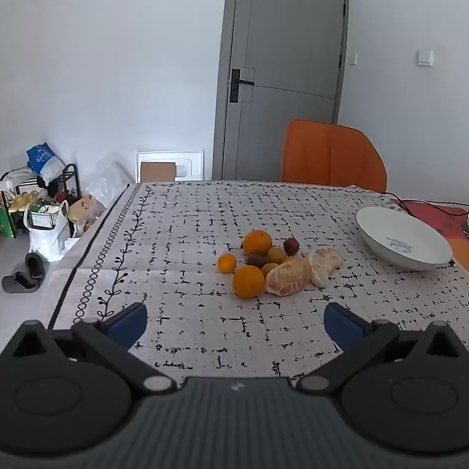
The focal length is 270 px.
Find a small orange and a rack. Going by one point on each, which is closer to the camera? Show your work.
Small orange: at (248, 282), depth ≈ 30.2 cm
Rack: at (70, 171), depth ≈ 160.2 cm
Compare the depths: 30.2 < 160.2
Closer: small orange
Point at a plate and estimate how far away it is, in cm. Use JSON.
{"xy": [397, 236], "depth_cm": 47.3}
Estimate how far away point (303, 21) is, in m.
1.349
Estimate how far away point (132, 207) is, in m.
0.499
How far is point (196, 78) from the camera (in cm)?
150.3
